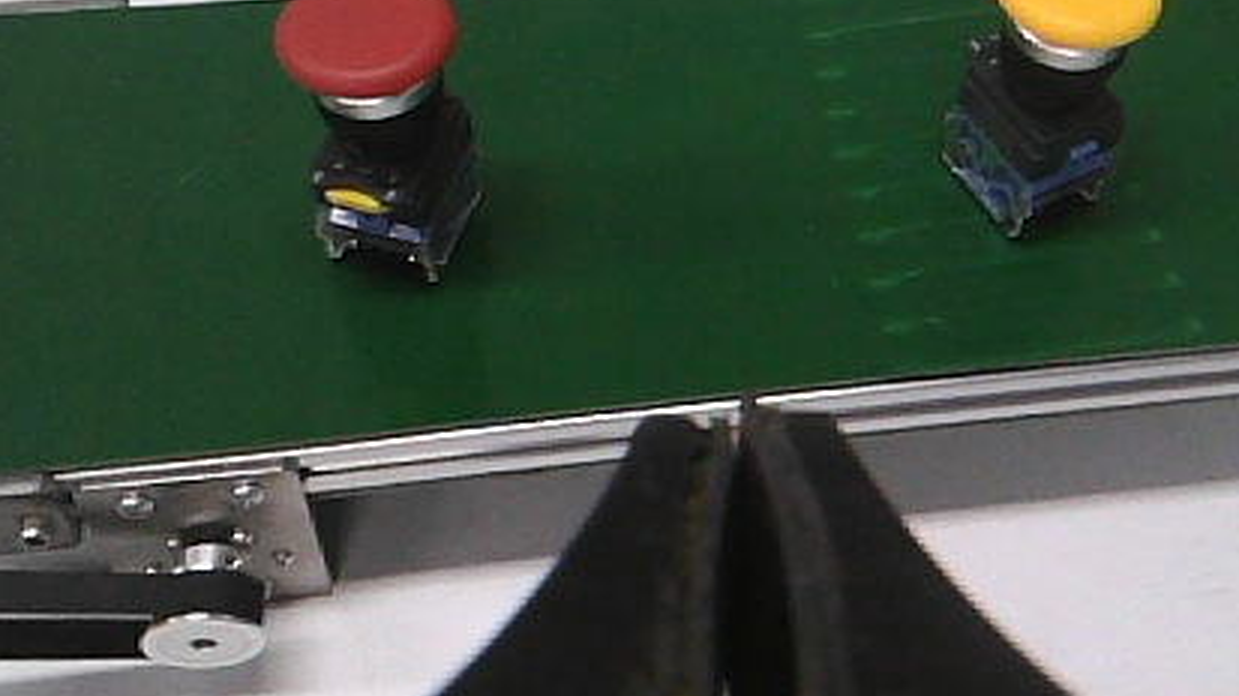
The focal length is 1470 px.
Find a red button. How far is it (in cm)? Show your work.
Location: (367, 31)
Edge pixels: (277, 33), (457, 33)
Span in the image = 457 - 277 = 180 px
Physical span: about 3.8 cm
Depth = focal length * physical span / span in the image = 1470 * 3.8 / 180 = 31.0 cm
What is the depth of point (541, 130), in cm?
40.0
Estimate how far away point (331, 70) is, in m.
0.310
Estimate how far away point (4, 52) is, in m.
0.409
